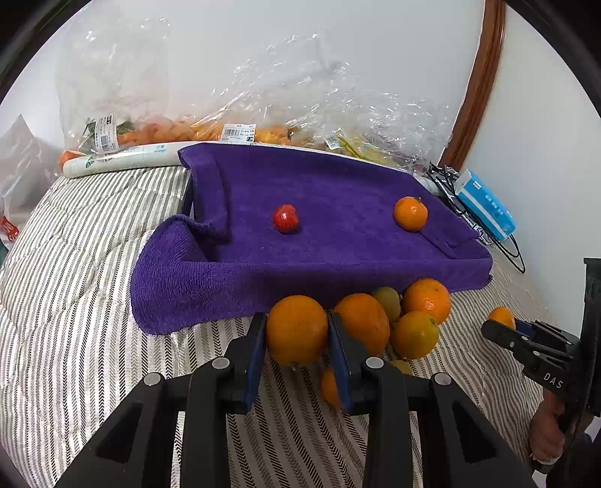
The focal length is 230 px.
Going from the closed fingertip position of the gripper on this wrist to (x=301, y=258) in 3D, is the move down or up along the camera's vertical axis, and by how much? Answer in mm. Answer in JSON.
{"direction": "up", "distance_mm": 36}

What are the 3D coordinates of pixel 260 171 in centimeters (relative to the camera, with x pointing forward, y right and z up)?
(26.4, -4.3, 10.8)

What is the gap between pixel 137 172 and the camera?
0.24 metres

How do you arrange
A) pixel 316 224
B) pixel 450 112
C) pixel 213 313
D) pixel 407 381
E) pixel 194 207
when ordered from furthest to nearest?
1. pixel 450 112
2. pixel 316 224
3. pixel 194 207
4. pixel 213 313
5. pixel 407 381

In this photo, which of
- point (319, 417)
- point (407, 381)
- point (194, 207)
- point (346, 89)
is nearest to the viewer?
point (407, 381)

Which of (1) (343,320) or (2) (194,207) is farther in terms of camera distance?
(2) (194,207)

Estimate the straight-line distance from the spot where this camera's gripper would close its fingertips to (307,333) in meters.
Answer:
0.03

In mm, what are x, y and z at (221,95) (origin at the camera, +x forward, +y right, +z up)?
(294, -124, 271)

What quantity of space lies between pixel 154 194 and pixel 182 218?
0.13 m

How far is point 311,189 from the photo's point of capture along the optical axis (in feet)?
0.89

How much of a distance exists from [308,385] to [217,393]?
74mm

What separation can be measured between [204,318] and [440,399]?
0.419 ft

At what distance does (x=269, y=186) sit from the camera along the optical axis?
25.7cm

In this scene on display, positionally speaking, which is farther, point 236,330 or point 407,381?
point 236,330

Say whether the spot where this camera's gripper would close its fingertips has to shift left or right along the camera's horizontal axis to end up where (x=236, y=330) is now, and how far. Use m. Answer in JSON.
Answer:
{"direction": "left", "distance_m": 0.037}

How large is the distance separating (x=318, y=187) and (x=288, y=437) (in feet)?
0.87

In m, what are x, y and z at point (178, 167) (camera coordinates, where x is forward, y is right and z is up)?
(0.262, -0.157, 0.125)

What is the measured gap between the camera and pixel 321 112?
0.35 meters

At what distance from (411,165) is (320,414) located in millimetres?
407

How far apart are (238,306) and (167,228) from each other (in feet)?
0.22

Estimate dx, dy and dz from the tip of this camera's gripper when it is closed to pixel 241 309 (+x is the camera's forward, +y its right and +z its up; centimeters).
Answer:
(0.6, -3.3, 0.5)

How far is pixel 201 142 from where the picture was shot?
0.758 feet

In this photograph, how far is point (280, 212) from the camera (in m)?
0.19

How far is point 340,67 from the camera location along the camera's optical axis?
339mm

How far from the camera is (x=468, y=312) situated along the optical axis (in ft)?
0.63

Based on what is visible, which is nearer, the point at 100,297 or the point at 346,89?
the point at 100,297

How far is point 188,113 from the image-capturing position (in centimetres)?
30.3
